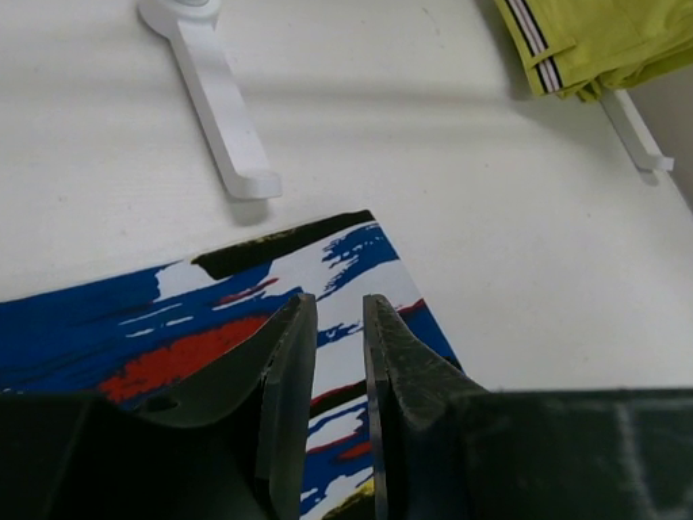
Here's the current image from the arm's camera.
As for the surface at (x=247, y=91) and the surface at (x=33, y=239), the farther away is the surface at (x=247, y=91).
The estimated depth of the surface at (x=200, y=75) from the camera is 37.7 cm.
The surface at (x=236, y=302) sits 30.9 cm from the camera.
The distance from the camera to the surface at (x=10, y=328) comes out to 25.8 cm.
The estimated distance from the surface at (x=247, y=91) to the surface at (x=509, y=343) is 28.6 cm.
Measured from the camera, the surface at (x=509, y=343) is 41.0 cm away.
